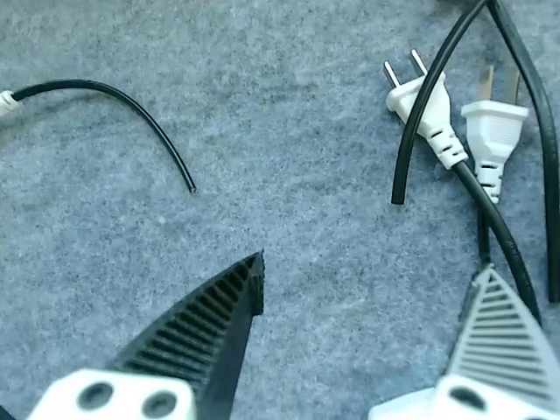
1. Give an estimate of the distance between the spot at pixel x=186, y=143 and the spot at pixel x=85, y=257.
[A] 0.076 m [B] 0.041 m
A
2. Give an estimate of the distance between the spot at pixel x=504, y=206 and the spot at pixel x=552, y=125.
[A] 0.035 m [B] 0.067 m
A
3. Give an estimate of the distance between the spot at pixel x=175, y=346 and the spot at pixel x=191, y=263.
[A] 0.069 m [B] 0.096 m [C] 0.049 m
B
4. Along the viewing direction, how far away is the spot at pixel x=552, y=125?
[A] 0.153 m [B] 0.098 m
A
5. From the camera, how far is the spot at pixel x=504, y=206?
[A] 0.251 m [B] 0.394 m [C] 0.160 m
C
